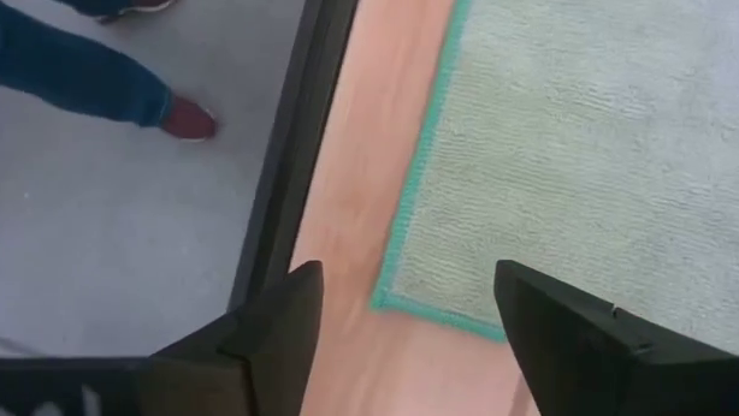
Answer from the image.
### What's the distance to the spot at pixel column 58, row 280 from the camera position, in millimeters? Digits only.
1026

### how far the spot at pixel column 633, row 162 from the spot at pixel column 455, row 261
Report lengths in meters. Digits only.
0.076

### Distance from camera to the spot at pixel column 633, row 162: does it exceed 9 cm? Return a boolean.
true

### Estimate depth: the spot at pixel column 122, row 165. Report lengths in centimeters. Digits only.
101.4

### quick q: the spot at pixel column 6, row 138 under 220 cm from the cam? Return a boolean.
true

